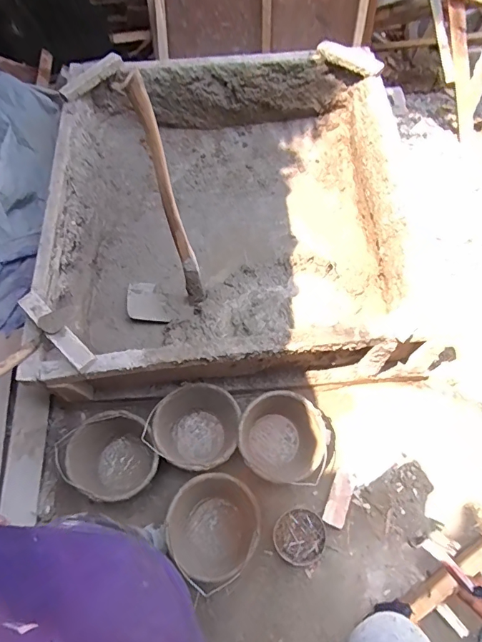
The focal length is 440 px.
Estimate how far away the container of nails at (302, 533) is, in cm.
120.3
